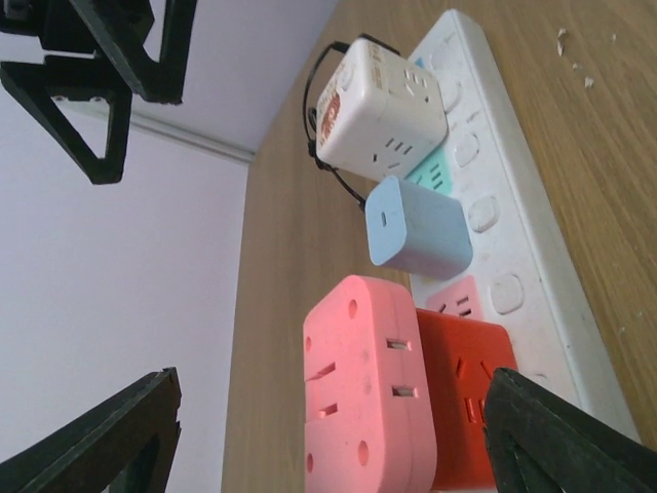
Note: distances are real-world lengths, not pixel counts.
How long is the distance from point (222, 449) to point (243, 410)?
0.330 ft

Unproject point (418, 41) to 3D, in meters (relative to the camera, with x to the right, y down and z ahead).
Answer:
(0.078, -0.179, 0.343)

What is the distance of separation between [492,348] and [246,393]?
42.5 centimetres

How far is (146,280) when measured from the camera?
0.63 meters

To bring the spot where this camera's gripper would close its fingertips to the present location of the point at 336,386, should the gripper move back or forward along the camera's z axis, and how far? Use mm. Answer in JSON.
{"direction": "forward", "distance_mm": 29}

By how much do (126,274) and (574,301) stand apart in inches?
24.34

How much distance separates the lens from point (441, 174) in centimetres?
22.7

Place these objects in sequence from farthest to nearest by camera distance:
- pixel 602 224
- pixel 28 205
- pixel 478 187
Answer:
pixel 28 205
pixel 478 187
pixel 602 224

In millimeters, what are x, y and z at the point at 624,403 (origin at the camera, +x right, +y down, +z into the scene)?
(107, 55, 143)

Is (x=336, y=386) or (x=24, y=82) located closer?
(x=336, y=386)

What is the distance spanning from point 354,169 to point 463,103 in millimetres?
71

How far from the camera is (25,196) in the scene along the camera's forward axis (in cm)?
60.5

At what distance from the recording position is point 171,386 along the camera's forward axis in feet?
0.31

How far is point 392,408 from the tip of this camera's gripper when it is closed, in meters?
0.02

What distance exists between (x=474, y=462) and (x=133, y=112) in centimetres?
84.2

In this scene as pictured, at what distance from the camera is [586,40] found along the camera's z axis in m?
0.20

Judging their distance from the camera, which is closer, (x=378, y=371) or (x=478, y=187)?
(x=378, y=371)

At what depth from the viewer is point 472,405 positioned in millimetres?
134

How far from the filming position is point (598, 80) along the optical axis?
0.615 ft

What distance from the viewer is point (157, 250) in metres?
0.67

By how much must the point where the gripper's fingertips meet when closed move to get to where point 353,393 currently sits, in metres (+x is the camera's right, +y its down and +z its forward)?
(0.007, 0.006, 0.018)

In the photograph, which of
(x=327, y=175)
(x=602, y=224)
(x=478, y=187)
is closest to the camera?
(x=602, y=224)

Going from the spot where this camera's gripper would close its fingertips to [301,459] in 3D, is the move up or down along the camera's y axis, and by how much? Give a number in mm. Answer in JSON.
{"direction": "down", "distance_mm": 150}

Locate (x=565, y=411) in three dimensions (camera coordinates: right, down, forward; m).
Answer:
(0.044, 0.029, 0.073)

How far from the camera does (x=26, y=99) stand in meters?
0.21

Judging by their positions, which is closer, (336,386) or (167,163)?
(336,386)

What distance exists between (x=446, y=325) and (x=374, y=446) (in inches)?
2.40
